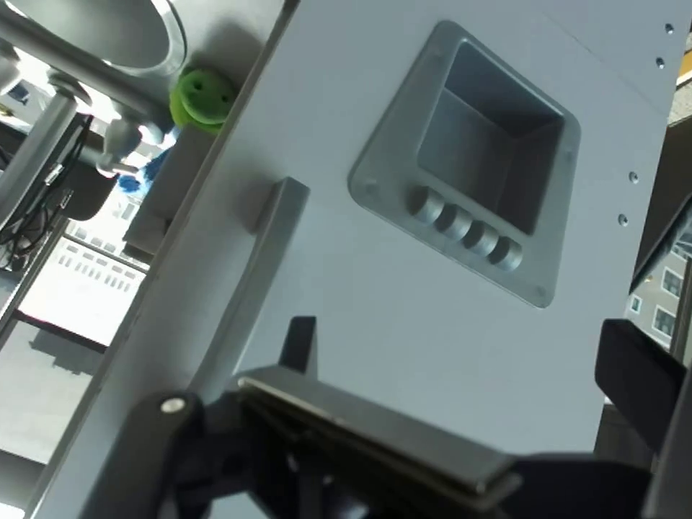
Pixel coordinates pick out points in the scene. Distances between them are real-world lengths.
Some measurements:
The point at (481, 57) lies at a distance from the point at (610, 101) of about 0.100 m.
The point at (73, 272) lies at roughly 3.655 m from the camera.
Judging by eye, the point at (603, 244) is 0.309 m from the camera.
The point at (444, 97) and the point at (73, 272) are 3.847 m apart.
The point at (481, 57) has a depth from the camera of 0.293 m.
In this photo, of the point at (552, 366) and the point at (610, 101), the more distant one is the point at (610, 101).
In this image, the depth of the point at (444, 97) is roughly 0.322 m.
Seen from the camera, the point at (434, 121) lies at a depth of 0.315 m.
